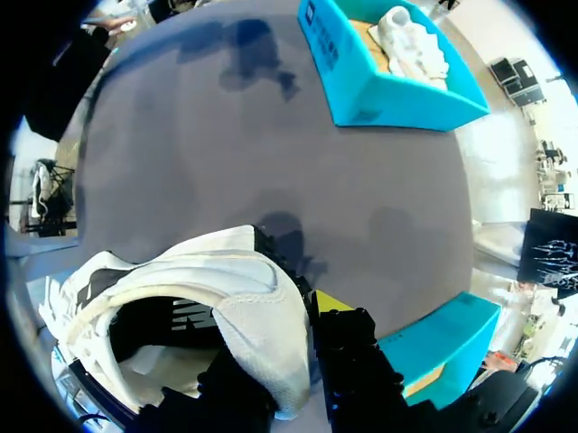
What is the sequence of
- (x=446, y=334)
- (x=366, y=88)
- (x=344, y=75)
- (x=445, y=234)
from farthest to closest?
(x=445, y=234) → (x=446, y=334) → (x=344, y=75) → (x=366, y=88)

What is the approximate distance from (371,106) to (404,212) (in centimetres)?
18.7

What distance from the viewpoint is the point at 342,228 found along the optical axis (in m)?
0.288

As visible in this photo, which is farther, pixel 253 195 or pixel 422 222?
pixel 422 222

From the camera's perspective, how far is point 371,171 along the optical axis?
291mm

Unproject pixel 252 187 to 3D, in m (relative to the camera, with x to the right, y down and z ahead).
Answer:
(-0.072, -0.050, 0.268)

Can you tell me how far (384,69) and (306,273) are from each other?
44.2cm

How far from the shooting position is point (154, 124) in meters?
0.238

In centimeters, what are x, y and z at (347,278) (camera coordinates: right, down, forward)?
(7.3, 9.2, 29.2)

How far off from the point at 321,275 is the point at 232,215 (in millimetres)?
164

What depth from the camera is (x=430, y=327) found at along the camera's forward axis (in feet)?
0.913

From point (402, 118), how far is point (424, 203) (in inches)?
6.39

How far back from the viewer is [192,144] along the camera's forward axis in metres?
0.252

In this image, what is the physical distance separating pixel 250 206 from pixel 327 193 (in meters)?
0.115

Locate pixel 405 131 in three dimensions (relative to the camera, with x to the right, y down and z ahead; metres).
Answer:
(0.199, -0.175, 0.298)

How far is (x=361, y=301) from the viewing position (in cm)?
29.7

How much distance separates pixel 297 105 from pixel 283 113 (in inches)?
1.10

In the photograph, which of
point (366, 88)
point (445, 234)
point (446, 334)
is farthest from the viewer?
point (445, 234)

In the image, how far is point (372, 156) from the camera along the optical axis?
290 millimetres

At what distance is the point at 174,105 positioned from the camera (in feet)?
0.792

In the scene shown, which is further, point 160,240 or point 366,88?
point 160,240

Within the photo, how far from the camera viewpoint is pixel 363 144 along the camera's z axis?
0.287 m
